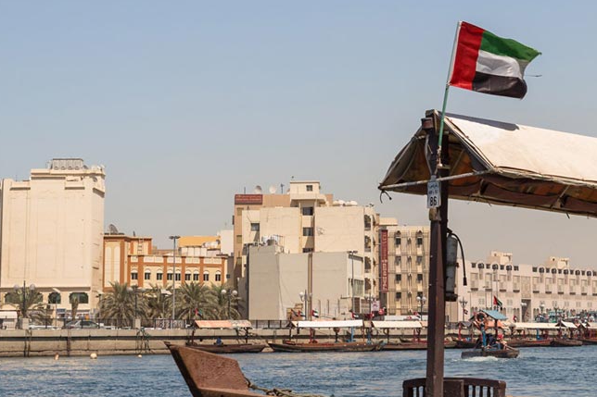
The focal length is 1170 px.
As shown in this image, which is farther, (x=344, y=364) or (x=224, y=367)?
(x=344, y=364)

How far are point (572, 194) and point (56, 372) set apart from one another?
51494mm

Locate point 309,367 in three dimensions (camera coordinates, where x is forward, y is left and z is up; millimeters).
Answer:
(71151, -692, -10187)

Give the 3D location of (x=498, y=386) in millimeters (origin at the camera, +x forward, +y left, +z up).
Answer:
(16423, -2813, -2653)

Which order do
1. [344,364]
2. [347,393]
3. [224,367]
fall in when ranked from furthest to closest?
[344,364] > [347,393] > [224,367]

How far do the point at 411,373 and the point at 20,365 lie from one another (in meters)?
24.6

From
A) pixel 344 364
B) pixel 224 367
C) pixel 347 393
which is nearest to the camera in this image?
pixel 224 367

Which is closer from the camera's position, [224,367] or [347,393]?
[224,367]

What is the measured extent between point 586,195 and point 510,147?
2088mm

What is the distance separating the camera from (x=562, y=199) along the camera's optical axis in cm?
1707

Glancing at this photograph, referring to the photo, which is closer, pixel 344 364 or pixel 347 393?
pixel 347 393

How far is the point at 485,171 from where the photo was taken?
15.0 metres

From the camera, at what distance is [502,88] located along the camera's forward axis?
1581 cm

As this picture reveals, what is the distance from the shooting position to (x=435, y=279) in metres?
15.5

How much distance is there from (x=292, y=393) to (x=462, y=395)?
2.47 meters

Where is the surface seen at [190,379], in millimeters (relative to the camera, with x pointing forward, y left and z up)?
(15564, 1388, -2359)

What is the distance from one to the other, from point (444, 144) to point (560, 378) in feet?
135

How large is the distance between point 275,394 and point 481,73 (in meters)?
5.07

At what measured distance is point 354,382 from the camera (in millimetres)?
54634

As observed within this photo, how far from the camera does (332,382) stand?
5492 centimetres

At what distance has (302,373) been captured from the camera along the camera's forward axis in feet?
209

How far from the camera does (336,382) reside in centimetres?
5491

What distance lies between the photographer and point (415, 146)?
16557mm
